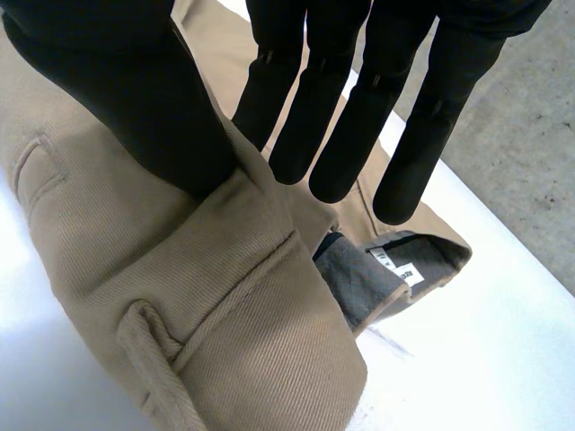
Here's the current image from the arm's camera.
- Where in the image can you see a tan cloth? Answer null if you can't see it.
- column 180, row 296
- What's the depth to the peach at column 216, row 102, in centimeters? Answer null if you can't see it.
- null
